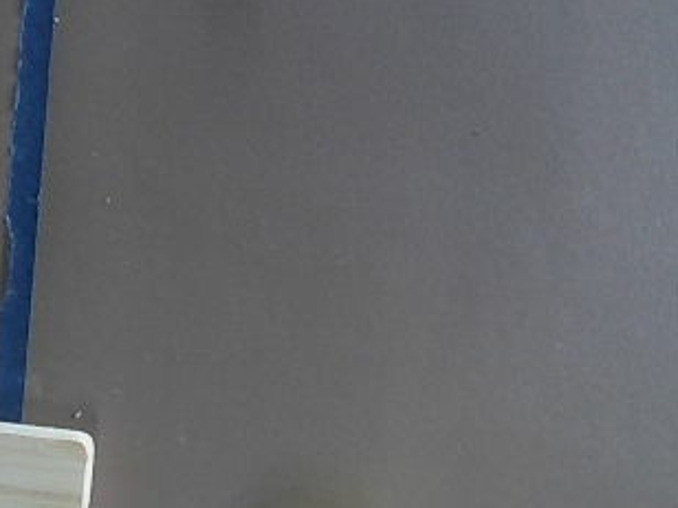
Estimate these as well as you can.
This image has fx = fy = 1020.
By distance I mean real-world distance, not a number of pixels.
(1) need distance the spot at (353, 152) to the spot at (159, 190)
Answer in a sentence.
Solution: Between the spot at (353, 152) and the spot at (159, 190), the distance is 0.064 m.
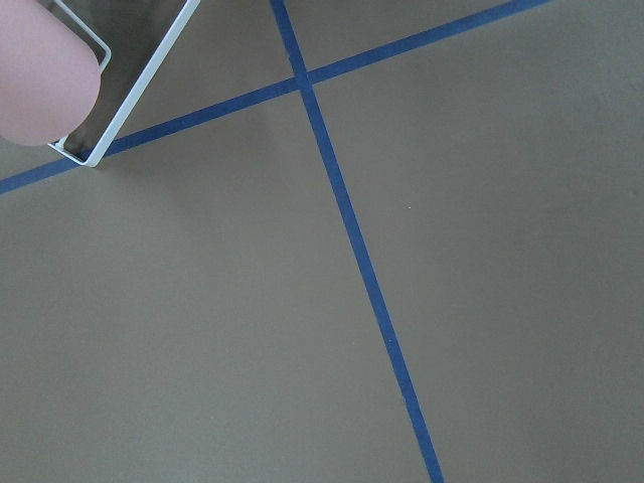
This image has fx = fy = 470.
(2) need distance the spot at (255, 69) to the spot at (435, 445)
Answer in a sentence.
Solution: Between the spot at (255, 69) and the spot at (435, 445), the distance is 0.315 m.
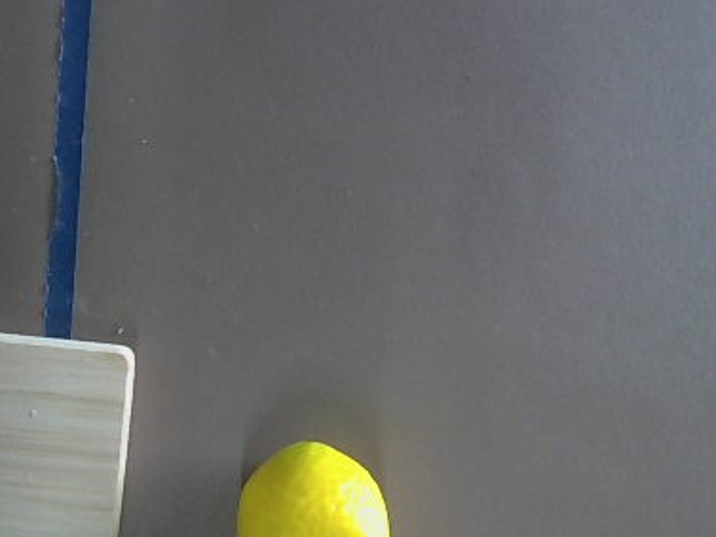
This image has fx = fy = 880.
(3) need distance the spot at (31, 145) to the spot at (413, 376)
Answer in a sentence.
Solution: Between the spot at (31, 145) and the spot at (413, 376), the distance is 0.163 m.
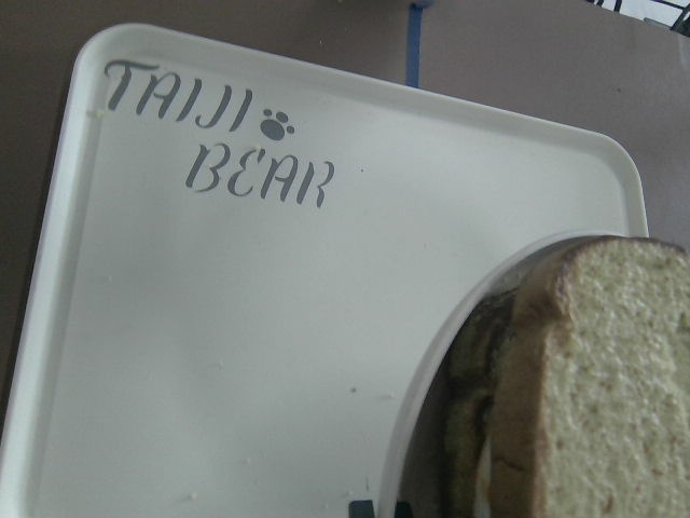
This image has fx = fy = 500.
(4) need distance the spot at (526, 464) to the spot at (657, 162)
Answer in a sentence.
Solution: Between the spot at (526, 464) and the spot at (657, 162), the distance is 0.365 m.
